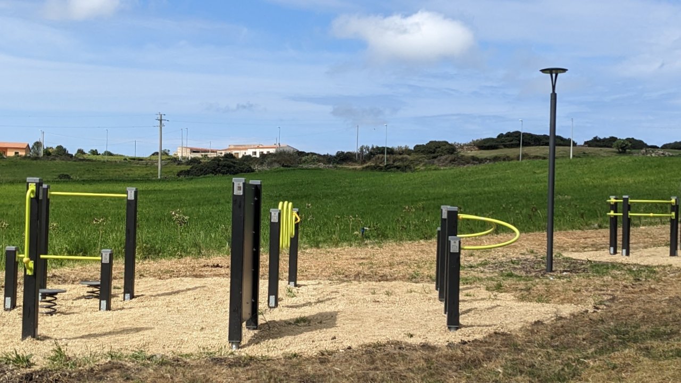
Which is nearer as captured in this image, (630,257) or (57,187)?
(630,257)

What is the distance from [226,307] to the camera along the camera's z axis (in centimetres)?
732

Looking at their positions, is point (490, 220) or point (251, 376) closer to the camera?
point (251, 376)

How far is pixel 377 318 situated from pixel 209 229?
416 inches

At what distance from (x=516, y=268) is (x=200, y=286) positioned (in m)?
4.61

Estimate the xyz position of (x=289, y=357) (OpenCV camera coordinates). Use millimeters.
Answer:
(-361, 1181, 5281)

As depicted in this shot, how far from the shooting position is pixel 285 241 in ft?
29.1

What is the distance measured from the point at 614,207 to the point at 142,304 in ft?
27.4

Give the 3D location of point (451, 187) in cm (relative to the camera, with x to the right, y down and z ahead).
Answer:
(612, -22, 4097)

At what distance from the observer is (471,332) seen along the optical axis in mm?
6188

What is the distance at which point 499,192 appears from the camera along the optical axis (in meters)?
34.0

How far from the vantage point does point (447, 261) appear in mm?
6410

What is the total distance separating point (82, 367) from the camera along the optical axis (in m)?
4.92

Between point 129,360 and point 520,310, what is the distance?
376 cm

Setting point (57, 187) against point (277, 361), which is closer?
point (277, 361)

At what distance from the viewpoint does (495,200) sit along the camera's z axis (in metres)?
28.5

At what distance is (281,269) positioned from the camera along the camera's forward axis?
10523 mm

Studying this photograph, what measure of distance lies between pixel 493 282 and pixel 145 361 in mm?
5251

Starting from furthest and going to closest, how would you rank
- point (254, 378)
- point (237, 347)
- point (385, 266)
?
point (385, 266)
point (237, 347)
point (254, 378)

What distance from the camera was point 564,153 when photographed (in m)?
72.8

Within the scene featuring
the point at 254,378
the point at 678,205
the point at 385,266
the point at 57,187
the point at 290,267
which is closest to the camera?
the point at 254,378

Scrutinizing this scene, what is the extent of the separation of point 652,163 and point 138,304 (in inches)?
1774

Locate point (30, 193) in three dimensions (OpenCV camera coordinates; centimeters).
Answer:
(-263, 2, 630)
